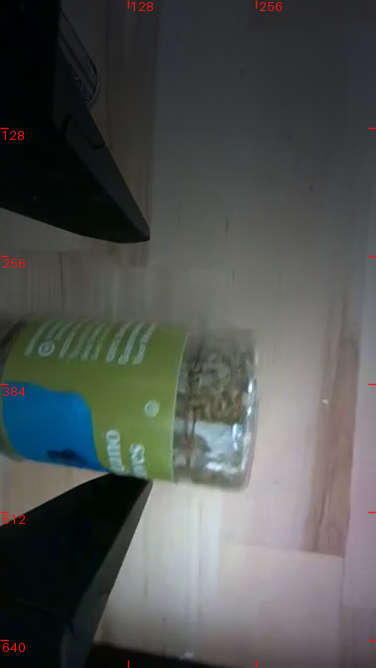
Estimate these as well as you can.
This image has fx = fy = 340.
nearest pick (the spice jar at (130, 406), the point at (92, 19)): The spice jar at (130, 406).
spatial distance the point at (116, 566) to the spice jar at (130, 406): 3.6 centimeters.
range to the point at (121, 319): 12.4 centimeters.
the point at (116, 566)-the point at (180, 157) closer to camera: The point at (116, 566).
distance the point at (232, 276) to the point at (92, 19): 10.5 centimeters.
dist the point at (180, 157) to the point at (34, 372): 8.6 centimeters.
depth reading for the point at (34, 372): 8.7 centimeters.
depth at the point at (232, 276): 11.8 centimeters.
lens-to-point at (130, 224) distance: 9.0 centimeters.
